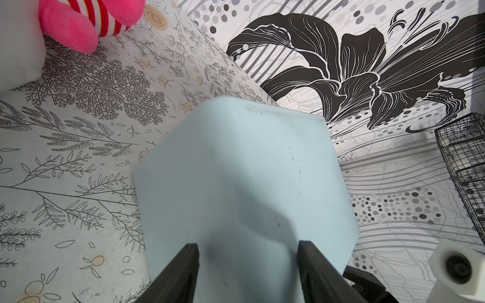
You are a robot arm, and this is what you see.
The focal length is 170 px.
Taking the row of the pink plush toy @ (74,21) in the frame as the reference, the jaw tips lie below it.
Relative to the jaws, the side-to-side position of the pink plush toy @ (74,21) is 139 millimetres left.
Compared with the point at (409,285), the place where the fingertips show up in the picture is higher.
